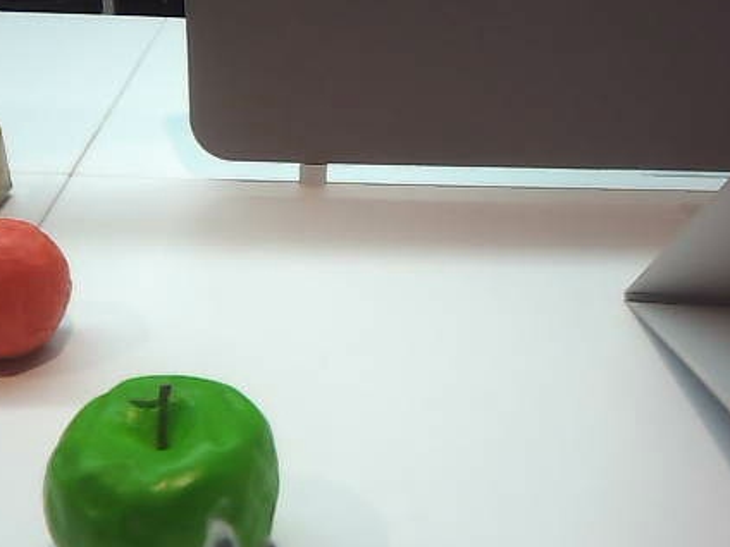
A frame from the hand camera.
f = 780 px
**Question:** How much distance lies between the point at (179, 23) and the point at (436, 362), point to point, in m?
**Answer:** Roughly 1.016 metres in a straight line.

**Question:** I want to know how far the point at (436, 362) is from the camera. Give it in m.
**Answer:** 0.431 metres from the camera.

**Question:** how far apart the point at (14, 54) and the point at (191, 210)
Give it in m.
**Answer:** roughly 0.593 metres

